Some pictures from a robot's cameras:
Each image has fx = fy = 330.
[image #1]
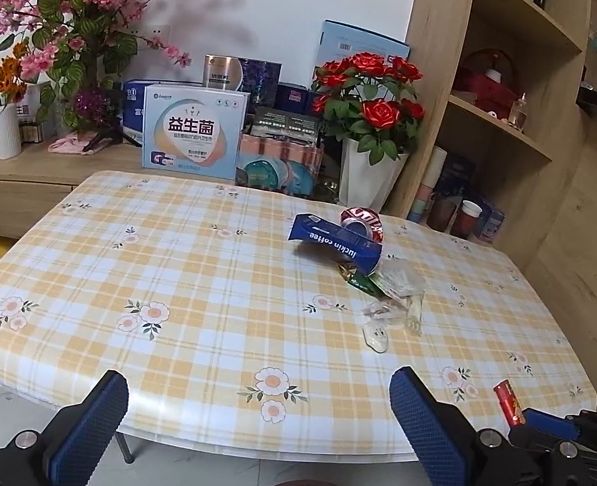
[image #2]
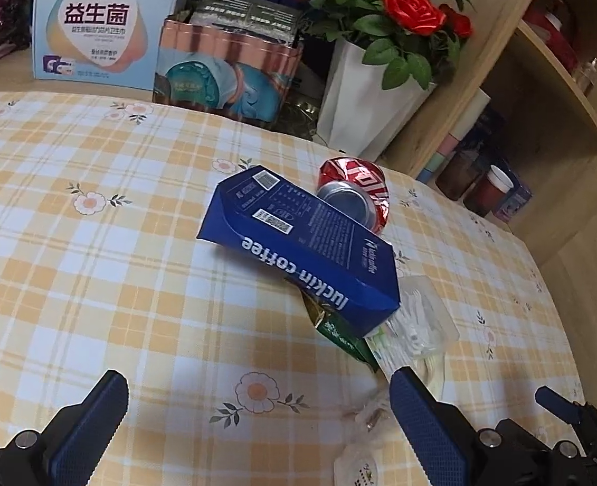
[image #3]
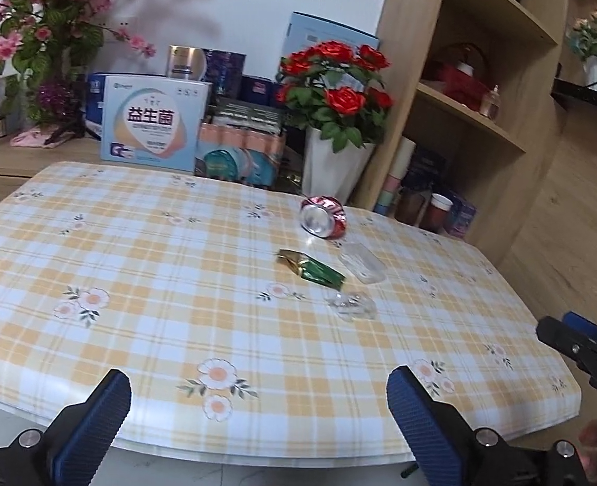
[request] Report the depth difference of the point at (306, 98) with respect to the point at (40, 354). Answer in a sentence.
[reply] From the viewpoint, the point at (306, 98) is farther than the point at (40, 354) by approximately 423 mm.
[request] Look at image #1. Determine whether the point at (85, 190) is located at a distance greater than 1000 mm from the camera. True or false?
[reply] False
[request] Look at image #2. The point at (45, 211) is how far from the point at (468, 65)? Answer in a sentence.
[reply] The distance separating the point at (468, 65) and the point at (45, 211) is roughly 577 mm.
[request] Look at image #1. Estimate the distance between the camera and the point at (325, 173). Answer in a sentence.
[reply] The z-distance from the camera to the point at (325, 173) is 1007 mm.
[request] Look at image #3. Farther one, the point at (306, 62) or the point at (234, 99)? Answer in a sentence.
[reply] Comparing the point at (306, 62) with the point at (234, 99), the object at greater depth is the point at (234, 99).
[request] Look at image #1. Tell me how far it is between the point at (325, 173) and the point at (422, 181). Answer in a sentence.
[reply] The point at (325, 173) and the point at (422, 181) sit about 315 mm from each other.
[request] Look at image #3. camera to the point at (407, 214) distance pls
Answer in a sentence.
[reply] Seen from the camera, the point at (407, 214) lies at a depth of 908 mm.
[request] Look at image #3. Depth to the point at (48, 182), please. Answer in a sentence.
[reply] Looking through the camera, the point at (48, 182) is about 515 mm away.
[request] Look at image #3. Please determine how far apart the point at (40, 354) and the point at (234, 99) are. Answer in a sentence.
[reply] The point at (234, 99) lies at a distance from the point at (40, 354) of about 792 mm.
